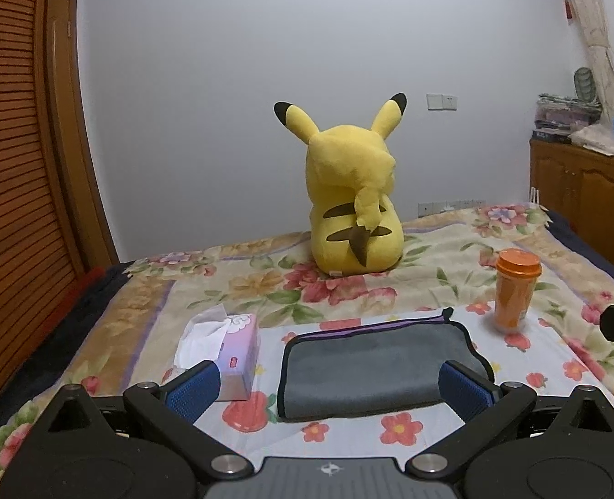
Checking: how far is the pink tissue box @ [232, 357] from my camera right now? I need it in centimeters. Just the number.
46.0
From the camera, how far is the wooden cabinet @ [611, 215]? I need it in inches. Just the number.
42.6
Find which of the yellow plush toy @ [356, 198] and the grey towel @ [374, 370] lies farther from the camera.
yellow plush toy
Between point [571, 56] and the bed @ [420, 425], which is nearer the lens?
bed @ [420, 425]
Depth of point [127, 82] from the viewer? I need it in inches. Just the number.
60.2
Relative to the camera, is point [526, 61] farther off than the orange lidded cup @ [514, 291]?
yes
